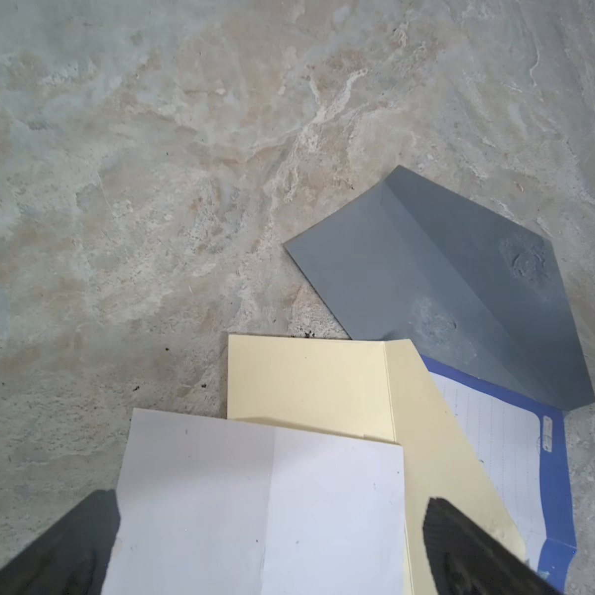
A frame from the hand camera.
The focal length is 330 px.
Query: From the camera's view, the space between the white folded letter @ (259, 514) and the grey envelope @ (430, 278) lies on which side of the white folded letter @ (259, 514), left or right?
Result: Right
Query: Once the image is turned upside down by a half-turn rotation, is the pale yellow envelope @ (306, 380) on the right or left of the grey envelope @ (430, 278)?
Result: Right
